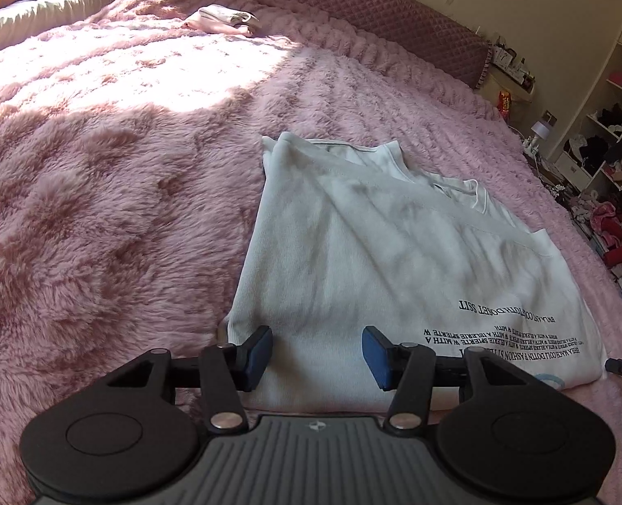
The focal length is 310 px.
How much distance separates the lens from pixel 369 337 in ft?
0.424

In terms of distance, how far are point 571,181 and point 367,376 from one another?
9.513 ft

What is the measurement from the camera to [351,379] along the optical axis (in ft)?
0.519

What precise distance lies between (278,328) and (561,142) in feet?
10.122

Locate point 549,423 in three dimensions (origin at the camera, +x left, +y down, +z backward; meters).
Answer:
(-0.052, 0.037, -0.043)

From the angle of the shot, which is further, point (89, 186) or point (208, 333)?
point (89, 186)

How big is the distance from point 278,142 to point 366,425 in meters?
0.271

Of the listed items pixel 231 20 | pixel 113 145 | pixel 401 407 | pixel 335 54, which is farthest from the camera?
pixel 335 54

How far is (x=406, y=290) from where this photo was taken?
201 mm

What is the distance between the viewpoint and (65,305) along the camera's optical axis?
0.405 feet

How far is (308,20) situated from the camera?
1.233 m

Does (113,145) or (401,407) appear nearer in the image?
(401,407)

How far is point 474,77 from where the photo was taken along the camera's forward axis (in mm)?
1519

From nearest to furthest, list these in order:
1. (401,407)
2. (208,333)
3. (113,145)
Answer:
(401,407) → (208,333) → (113,145)

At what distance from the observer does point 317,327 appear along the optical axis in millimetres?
173

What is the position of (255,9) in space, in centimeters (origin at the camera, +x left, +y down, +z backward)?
(27.5, -118.7, -111.6)

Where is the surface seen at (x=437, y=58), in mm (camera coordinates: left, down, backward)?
(-768, -1197, -1477)

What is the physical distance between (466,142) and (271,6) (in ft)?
4.409

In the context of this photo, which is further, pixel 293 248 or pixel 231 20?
pixel 231 20

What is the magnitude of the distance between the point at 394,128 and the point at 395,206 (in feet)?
1.068

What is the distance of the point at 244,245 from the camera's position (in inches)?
7.93

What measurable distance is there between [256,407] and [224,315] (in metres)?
0.054

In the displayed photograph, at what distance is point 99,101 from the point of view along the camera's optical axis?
0.852ft
